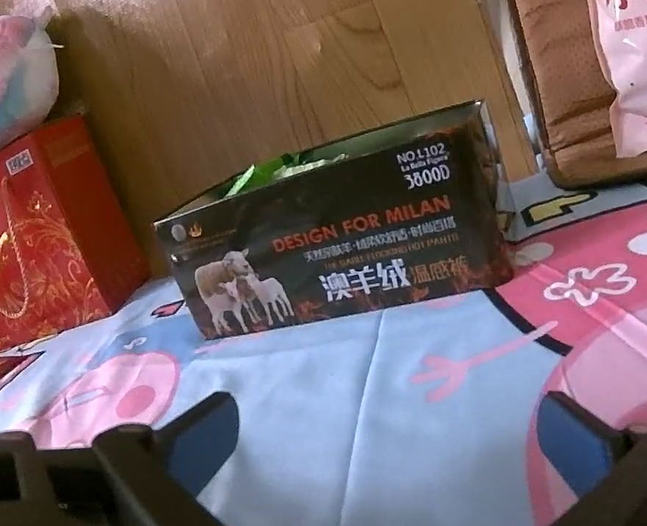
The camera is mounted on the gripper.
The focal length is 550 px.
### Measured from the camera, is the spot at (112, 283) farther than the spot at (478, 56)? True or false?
True.

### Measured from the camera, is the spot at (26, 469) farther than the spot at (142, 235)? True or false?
False.

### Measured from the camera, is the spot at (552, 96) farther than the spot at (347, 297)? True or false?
True.

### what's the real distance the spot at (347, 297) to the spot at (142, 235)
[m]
0.354 m.

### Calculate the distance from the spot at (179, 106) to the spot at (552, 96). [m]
0.348 m.

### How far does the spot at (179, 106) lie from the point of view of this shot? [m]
0.510 m.

